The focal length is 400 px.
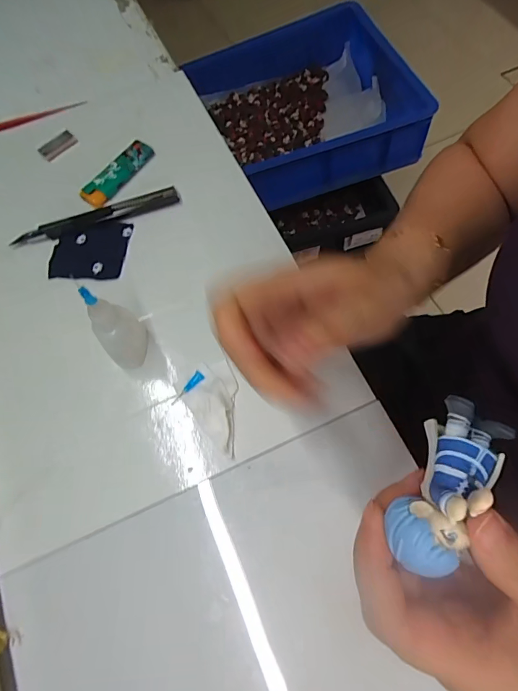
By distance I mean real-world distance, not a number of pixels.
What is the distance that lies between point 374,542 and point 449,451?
43mm

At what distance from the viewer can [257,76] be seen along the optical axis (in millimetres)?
1025

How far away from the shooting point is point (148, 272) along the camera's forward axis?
0.344 meters

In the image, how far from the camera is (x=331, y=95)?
1.001 meters

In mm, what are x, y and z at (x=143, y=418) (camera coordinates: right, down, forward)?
(-85, 54, 298)

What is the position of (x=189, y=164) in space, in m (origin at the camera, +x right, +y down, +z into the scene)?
(-0.066, -0.171, 0.382)

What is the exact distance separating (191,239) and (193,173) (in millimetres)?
67

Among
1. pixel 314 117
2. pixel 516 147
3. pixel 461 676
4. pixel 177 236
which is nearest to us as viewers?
pixel 461 676

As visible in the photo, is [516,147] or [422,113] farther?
[422,113]

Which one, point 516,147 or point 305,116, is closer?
point 516,147

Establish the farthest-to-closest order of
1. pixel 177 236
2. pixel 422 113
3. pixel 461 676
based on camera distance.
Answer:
pixel 422 113, pixel 177 236, pixel 461 676

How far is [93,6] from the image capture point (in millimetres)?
474

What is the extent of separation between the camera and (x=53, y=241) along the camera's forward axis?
1.135 feet

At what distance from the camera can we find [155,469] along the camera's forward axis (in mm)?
282

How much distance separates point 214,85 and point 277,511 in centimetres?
101.9

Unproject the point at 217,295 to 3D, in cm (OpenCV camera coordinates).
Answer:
(-2.0, -2.4, 19.2)

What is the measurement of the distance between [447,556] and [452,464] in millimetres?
30

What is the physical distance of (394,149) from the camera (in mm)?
812

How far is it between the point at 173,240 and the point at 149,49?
0.869 ft

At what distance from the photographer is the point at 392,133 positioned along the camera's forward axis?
775mm

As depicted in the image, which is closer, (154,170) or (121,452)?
(121,452)

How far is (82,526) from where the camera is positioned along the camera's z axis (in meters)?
0.266

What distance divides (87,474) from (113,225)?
205 millimetres
